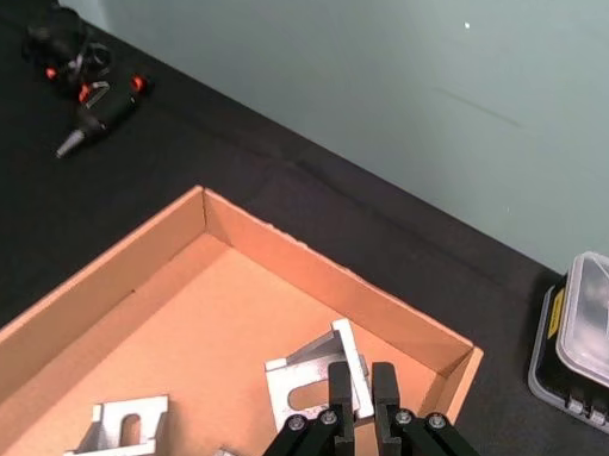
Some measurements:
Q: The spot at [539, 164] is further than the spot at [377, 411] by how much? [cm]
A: 43.9
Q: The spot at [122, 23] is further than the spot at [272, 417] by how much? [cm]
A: 69.1
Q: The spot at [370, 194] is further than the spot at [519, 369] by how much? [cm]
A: 8.9
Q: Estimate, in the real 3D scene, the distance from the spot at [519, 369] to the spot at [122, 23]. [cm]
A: 96.4
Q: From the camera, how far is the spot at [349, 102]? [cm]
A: 71.0
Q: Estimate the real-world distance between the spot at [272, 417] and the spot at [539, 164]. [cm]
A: 49.2
